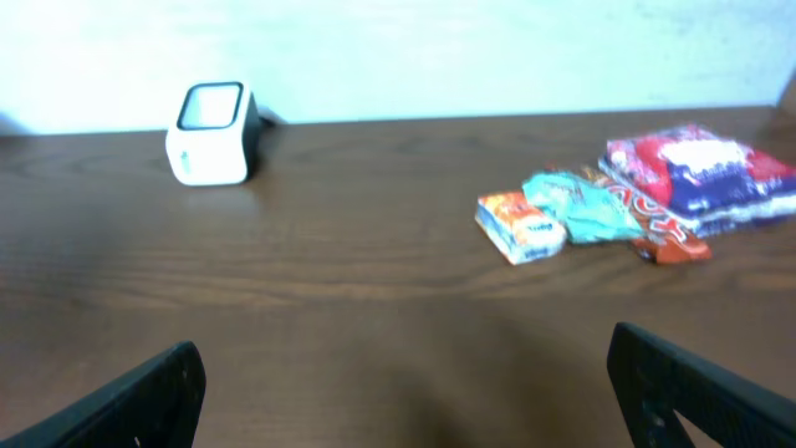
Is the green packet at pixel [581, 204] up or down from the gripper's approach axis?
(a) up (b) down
(b) down
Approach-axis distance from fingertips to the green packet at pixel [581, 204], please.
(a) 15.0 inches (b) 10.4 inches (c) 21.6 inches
(b) 10.4 inches
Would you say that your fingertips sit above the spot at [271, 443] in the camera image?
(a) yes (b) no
(a) yes
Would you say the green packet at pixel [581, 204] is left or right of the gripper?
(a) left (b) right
(b) right
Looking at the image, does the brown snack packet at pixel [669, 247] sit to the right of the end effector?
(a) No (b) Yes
(b) Yes
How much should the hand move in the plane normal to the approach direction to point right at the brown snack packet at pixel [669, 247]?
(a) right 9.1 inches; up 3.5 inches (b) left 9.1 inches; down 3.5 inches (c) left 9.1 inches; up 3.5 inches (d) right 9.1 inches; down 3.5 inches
(d) right 9.1 inches; down 3.5 inches
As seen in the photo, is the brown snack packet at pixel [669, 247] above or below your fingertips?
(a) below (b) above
(b) above
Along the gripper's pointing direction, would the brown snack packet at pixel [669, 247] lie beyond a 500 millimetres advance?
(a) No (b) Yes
(a) No
